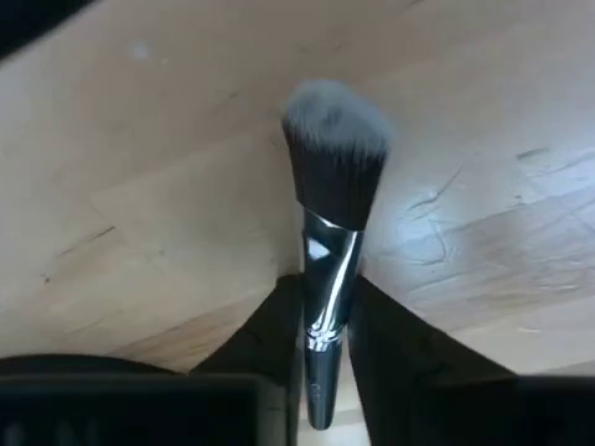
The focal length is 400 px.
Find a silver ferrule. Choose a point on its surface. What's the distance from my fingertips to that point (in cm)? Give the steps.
Where the fingertips would meet: at (327, 297), depth ~ 11.0 cm
Silver ferrule: at (332, 243), depth ~ 8.5 cm
Ahead = object depth - fingertip depth = 8.5 - 11.0 = -2.5 cm
Right of the fingertips ~ -0.1 cm
Down from the fingertips ~ -1.6 cm
Straight-line distance = sqrt(ahead**2 + right**2 + down**2) = sqrt((-2.5)**2 + (-0.1)**2 + (-1.6)**2) = 3.0 cm
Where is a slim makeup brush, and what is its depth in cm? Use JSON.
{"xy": [335, 128], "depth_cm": 6.9}
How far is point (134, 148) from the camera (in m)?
0.073
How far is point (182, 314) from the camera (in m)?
0.109
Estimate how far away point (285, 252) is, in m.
0.093
